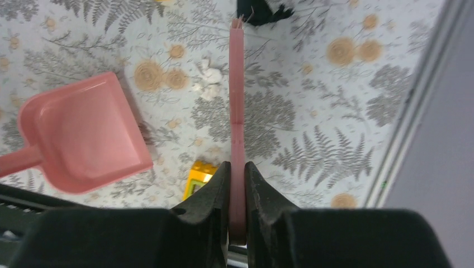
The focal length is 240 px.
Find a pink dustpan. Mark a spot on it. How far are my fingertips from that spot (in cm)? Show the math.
Where the fingertips would meet: pixel (237, 166), depth ≈ 14.9 cm
Pink dustpan: pixel (86, 147), depth ≈ 35.3 cm
Forward = object depth - fingertip depth = 35.3 - 14.9 = 20.4 cm
Right of the fingertips ≈ -22.5 cm
Down from the fingertips ≈ -0.2 cm
Straight-line distance = √(forward² + right² + down²) = √(20.4² + (-22.5)² + (-0.2)²) = 30.4 cm
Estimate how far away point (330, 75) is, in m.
0.348
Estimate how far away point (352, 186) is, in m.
0.385
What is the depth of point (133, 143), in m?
0.364
